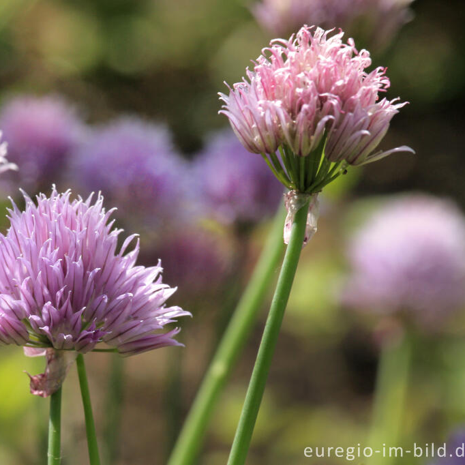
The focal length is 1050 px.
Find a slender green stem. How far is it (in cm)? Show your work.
Pixel: (269, 339)
Opposite edges: (235, 463), (307, 203)
Size in the image = √((307 − 235)² + (463 − 203)²) = 270 px
Real size ≈ 3.8 cm
Depth = focal length × real size / size in the image = 1050 × 3.8 / 270 = 14.8 cm
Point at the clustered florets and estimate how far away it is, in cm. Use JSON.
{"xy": [66, 284], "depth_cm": 15.5}
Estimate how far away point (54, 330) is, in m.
0.153
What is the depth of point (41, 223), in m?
0.157
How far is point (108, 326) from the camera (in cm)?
15.7
